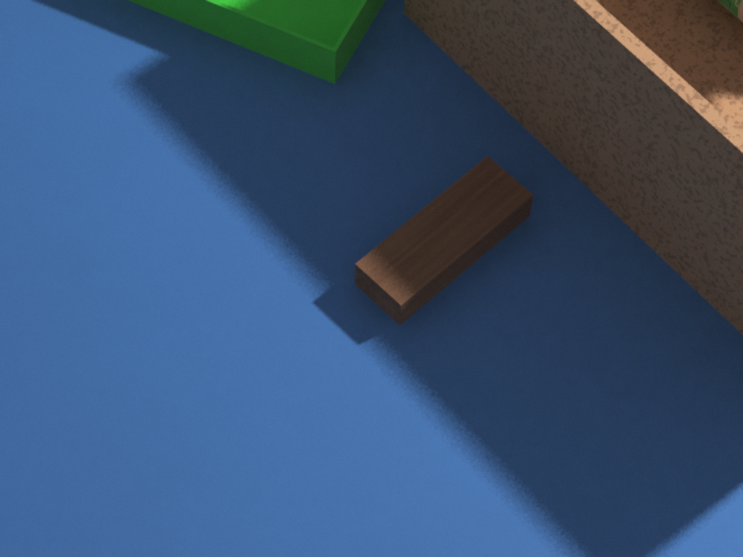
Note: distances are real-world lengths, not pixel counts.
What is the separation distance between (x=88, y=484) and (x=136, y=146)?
0.598ft

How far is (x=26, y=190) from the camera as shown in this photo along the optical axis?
0.988 metres

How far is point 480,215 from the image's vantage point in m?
0.963

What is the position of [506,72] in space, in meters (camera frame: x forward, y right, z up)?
(0.993, 0.066, 0.101)

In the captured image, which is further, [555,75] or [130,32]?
[130,32]

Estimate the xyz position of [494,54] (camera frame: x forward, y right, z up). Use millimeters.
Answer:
(992, 60, 110)

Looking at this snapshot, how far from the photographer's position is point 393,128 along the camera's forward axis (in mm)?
1010

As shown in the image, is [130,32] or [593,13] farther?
[130,32]

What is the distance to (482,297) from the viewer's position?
37.89 inches

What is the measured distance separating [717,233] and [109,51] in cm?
32.4

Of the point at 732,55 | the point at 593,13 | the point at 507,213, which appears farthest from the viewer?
the point at 732,55

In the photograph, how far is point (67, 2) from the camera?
1.045 meters

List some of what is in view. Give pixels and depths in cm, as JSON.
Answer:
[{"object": "block", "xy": [442, 240], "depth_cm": 95.6}]

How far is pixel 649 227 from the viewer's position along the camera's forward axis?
3.173 feet

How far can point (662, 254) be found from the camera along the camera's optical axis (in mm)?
973

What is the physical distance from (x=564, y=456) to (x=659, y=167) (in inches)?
5.47

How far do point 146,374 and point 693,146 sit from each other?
0.270 m

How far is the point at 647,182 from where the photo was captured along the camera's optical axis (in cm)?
94.3
